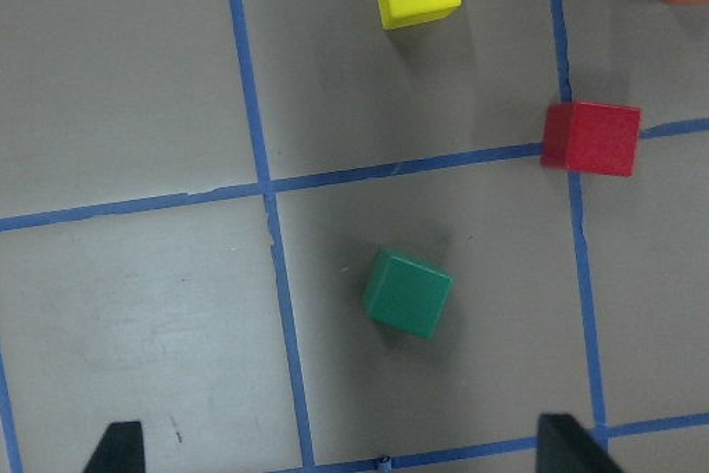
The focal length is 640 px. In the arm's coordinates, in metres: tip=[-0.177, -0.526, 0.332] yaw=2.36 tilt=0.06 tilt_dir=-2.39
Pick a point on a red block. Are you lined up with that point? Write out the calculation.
Red block: pixel (588, 136)
Going straight down, the gripper lands at: (304, 247)
Offset right in the picture ≈ 0.200 m
Offset up in the picture ≈ 0.082 m
Picture right, in the arm's axes = (cos(yaw), sin(yaw)) = (cos(2.36), sin(2.36)) = (-0.710, 0.704)
Picture up, in the arm's axes = (-sin(yaw), cos(yaw)) = (-0.704, -0.710)
Move = offset right * picture right + offset up * picture up = 0.200 * (-0.710, 0.704) + 0.082 * (-0.704, -0.710) = (-0.200, 0.083) m
New position = tip + move = (-0.177, -0.526) + (-0.200, 0.083) = (-0.377, -0.443) m
Distance to move = sqrt((-0.200)^2 + 0.083^2) = 0.217 m
Lined up (within 0.02 m)? 0.217 >= 0.02, so no
